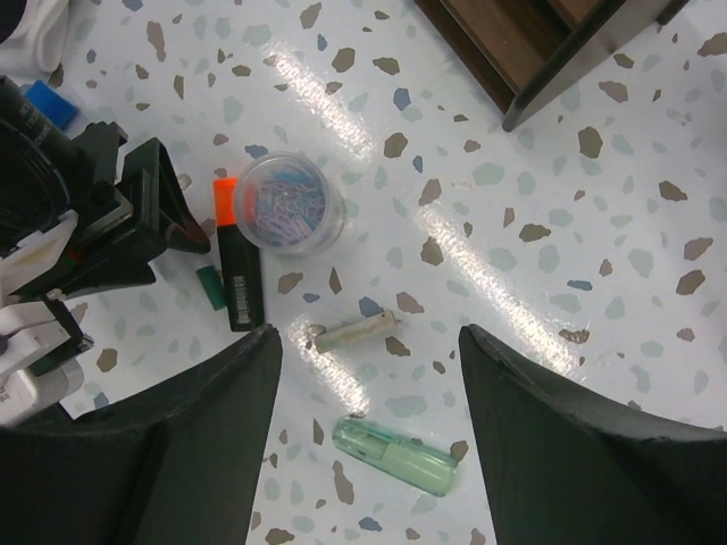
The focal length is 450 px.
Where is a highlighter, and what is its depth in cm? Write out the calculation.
Pixel: (415, 464)
Edges: (335, 426), (454, 481)
Size in the image = √((454 - 335)² + (481 - 426)²) = 131 px
Actual size ≈ 8.6 cm
Distance = focal length · actual size / size in the image = 450 · 8.6 / 131 = 29.5 cm
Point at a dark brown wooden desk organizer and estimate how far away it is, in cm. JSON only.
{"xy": [526, 50], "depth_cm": 25.6}
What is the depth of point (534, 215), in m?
0.299
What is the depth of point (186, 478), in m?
0.078
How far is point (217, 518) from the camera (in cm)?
9.2
